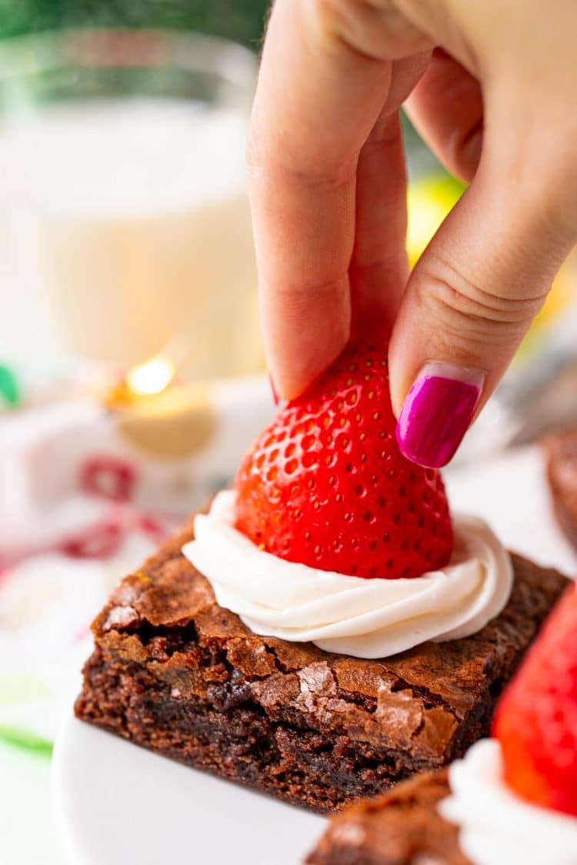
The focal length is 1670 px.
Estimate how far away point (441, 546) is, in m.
0.244
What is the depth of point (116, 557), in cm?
30.9
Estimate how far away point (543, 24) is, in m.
0.181
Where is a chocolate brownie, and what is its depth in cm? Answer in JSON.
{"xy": [294, 689], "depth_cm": 23.2}
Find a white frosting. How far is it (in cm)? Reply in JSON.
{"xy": [351, 597], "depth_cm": 23.3}
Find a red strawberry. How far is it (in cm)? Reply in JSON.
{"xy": [343, 481], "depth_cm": 23.6}
